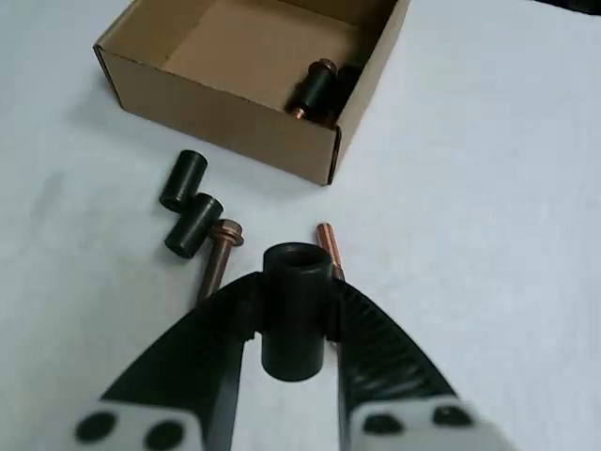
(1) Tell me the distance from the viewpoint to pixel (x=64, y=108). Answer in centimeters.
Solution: 28.5 cm.
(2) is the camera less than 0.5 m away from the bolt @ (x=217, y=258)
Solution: Yes.
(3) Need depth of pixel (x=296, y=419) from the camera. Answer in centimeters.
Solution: 20.4 cm.
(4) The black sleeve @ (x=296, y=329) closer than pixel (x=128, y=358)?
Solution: Yes.
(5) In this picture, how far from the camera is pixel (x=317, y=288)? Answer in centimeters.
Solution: 12.6 cm.
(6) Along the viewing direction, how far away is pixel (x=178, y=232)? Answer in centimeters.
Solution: 23.1 cm.
